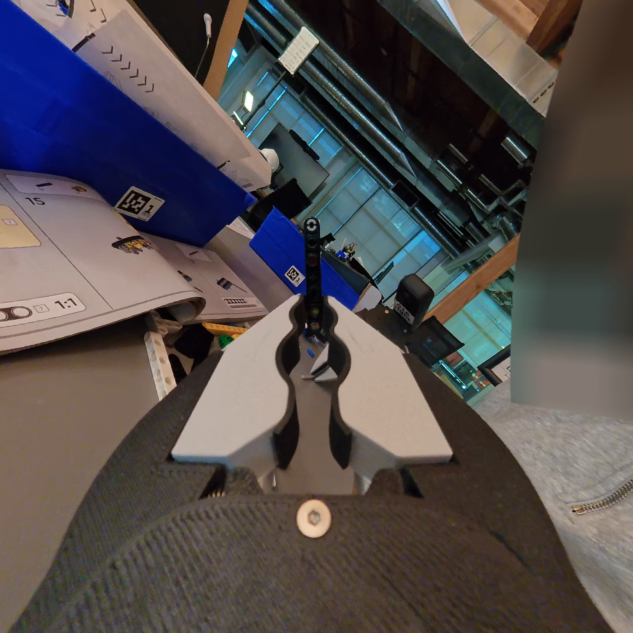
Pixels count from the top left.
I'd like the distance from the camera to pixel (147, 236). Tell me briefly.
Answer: Maybe 29.7 cm.
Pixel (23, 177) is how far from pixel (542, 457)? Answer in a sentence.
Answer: They're about 46.0 cm apart.
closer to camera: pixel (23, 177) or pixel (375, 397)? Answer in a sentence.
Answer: Pixel (375, 397) is nearer the lens.
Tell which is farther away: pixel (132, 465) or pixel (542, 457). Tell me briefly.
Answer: Farther: pixel (542, 457)
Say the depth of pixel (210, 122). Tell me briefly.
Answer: Roughly 24.5 cm from the viewpoint.
